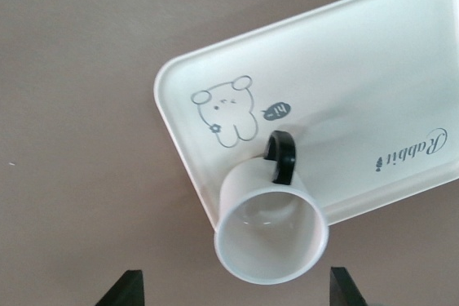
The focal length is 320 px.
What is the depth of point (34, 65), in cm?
27.4
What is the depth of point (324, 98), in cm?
31.3
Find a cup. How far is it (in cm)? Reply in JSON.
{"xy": [272, 234], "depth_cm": 34.5}
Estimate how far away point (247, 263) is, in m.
0.29
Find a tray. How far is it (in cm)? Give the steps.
Pixel: (386, 79)
Edges: (301, 14), (369, 211)
Size in the image = sqrt((369 - 301)**2 + (211 - 14)**2) = 208 px
Physical size ~ 22.3 cm
Depth = focal length * physical size / size in the image = 320 * 22.3 / 208 = 34.3 cm
